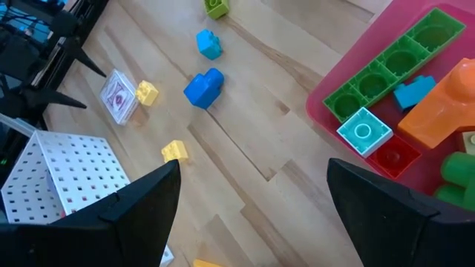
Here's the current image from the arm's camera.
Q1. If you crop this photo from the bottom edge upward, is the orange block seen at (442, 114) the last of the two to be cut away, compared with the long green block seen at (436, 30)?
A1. no

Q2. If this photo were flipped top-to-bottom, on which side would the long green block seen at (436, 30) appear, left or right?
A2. right

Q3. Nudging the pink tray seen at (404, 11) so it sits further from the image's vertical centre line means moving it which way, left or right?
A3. right

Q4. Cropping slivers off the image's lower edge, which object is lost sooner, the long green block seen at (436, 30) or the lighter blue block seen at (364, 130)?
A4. the lighter blue block

